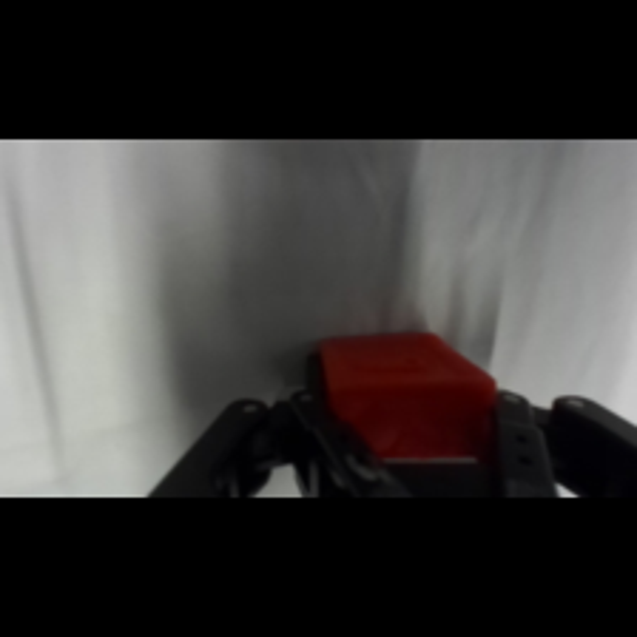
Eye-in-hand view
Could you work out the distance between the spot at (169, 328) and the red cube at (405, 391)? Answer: Roughly 10.1 centimetres.
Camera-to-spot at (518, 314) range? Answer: Roughly 15.9 centimetres.
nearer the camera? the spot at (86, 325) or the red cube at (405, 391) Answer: The red cube at (405, 391).
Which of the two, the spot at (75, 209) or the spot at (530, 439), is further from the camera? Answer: The spot at (75, 209).
